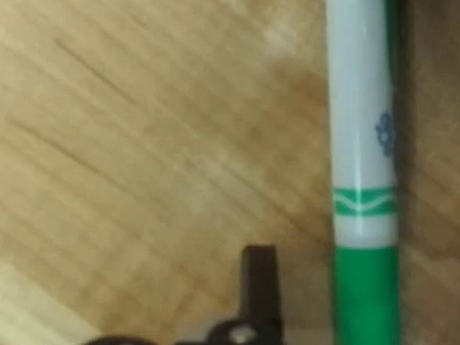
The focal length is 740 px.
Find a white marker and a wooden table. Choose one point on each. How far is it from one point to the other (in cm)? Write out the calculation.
White marker: pixel (361, 81), depth ≈ 15.9 cm
Wooden table: pixel (63, 81), depth ≈ 17.7 cm
Gap across the image ≈ 6.9 cm
Depth gap = 17.7 - 15.9 = 1.8 cm
Distance = √(gap across the image² + depth gap²) = √(6.9² + 1.8²) = 7.1 cm
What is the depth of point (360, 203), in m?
0.162
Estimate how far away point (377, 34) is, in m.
0.158
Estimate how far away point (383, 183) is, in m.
0.162
